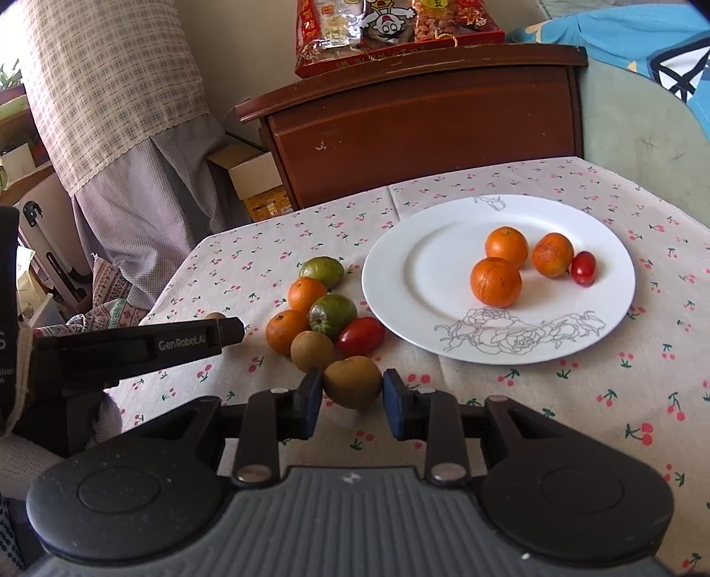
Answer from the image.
Q: Should the grey flower drawing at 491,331 be slid right or left to be centred horizontally, assuming the camera doesn't move?
A: left
Q: Does the cherry tomato at 363,335 measure more than 60 millimetres in width? Write 1 for yes and 0 for no.
A: 0
Q: Imagine someone sliding the grey flower drawing over to the cherry tomato at 363,335. Right or left, in the image?
A: left
Q: To drag the plate at 417,269 across to the kiwi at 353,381, does it go up or down in the image?
A: down
Q: which direction in depth does the kiwi travel to get to the plate at 417,269: farther from the camera or closer to it?
A: farther
Q: To get to the grey flower drawing in this view, which way must the kiwi slide, left or right?
A: right
Q: Given the location of the cherry tomato at 363,335, what camera-frame translation (left/right, up/down, forward/back) would bring the plate at 417,269 to it? Use millimetres.
A: left: 43 millimetres, then down: 44 millimetres, then back: 51 millimetres
